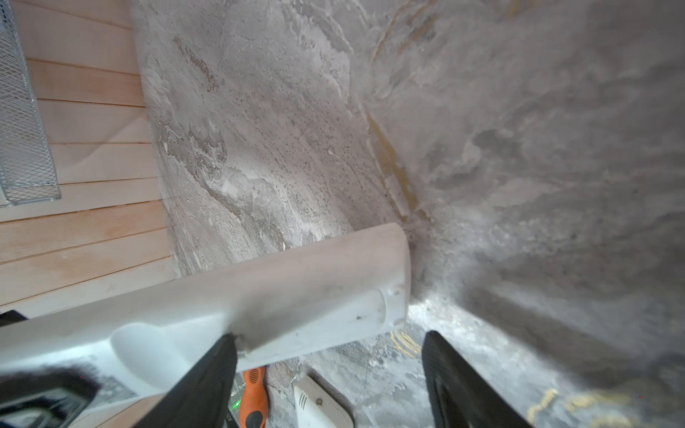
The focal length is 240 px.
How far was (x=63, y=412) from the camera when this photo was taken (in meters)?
0.092

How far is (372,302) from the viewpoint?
3.63 inches

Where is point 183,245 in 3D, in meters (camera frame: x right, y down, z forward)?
(-0.253, 0.059, 0.422)

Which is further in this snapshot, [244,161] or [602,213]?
[244,161]

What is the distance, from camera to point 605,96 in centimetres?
6.6

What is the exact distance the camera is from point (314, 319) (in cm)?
9.2

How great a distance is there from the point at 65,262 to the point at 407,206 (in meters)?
0.655

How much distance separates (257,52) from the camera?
0.171 m

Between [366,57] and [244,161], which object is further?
[244,161]

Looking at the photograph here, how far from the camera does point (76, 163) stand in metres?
0.440

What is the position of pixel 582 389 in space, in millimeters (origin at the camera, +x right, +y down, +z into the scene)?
(86, 56, 80)

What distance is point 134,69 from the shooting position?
0.465 m

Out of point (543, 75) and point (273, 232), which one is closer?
point (543, 75)

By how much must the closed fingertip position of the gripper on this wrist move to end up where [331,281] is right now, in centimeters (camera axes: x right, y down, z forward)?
(0.3, -2.5, -0.5)

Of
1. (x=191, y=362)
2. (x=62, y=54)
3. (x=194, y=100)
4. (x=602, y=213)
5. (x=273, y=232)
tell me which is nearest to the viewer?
(x=602, y=213)

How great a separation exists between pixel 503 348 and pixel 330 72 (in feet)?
0.472

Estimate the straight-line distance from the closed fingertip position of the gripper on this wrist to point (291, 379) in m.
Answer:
0.173

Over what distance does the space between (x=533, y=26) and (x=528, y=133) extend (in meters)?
0.030

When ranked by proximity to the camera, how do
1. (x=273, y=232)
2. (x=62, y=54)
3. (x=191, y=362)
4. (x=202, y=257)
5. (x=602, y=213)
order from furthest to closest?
(x=62, y=54) > (x=202, y=257) > (x=273, y=232) > (x=191, y=362) > (x=602, y=213)

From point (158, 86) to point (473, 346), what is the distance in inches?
18.15

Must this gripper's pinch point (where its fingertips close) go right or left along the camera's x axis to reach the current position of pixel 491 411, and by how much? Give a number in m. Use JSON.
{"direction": "right", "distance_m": 0.042}

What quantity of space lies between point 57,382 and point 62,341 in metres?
0.015

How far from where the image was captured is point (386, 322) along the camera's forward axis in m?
0.098

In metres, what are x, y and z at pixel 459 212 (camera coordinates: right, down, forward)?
(0.054, 0.001, 0.097)

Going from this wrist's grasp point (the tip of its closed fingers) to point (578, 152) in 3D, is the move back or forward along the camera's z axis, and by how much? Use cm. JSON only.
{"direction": "back", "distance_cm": 2.3}

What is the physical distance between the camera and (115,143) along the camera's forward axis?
473 mm

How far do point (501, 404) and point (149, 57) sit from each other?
505 millimetres
